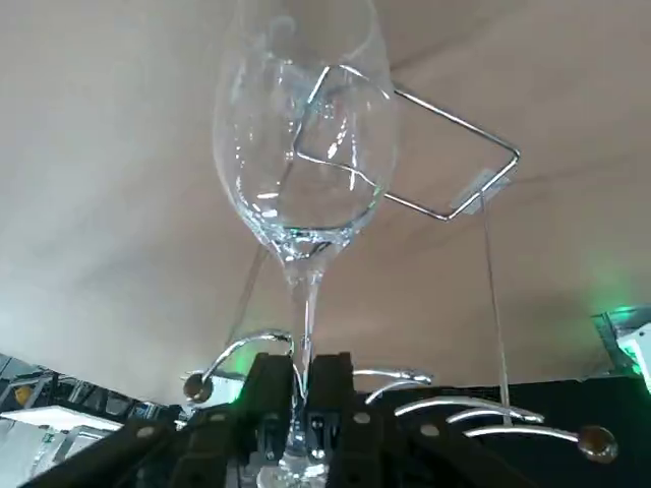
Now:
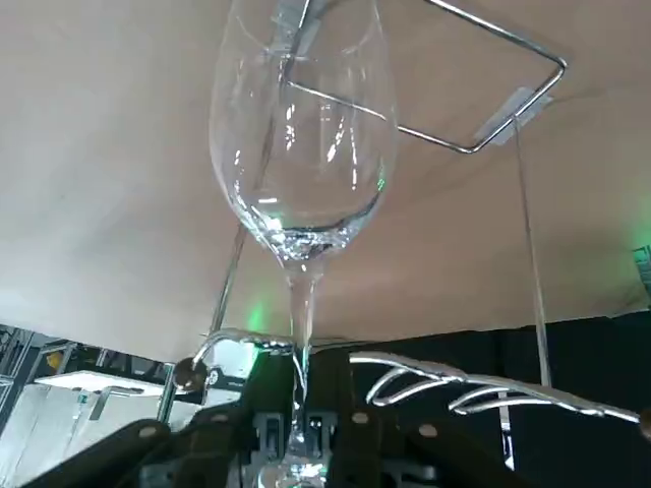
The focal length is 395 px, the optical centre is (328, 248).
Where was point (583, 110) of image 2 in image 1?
[536, 191]
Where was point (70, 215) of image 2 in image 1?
[82, 244]
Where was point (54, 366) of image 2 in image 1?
[21, 401]
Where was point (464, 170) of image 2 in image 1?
[440, 232]
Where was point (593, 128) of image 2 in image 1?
[546, 206]
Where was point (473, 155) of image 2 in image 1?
[448, 222]
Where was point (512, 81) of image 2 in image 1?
[477, 164]
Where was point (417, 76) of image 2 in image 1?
[400, 153]
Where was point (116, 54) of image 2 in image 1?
[153, 115]
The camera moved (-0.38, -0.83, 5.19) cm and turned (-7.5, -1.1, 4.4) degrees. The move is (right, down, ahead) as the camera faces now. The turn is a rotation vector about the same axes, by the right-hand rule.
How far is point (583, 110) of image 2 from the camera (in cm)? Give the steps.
Match in image 1: (536, 191)
Lens distortion: small
Without the rotation = (536, 191) rotated by (7.5, 1.1, -4.4) degrees = (545, 119)
Disparity in x = 545 - 583 = -38 px
Pixels from centre = 545 - 328 = 217 px
Depth = (focal length * move right - pixels from centre * move ahead) / disparity = (395 * (-0.38) - 217 * 5.19) / (-38) = (-150.1 - 1126.23) / (-38) = -1276.33 / (-38) = 33.6 cm
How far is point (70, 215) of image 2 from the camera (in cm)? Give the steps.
Match in image 1: (82, 244)
Lens distortion: small
Without the rotation = (82, 244) rotated by (7.5, 1.1, -4.4) degrees = (89, 211)
Disparity in x = 89 - 70 = 19 px
Pixels from centre = 89 - 328 = -239 px
Depth = (focal length * move right - pixels from centre * move ahead) / disparity = (395 * (-0.38) - (-239) * 5.19) / 19 = (-150.1 - (-1240.41)) / 19 = 1090.31 / 19 = 57.4 cm
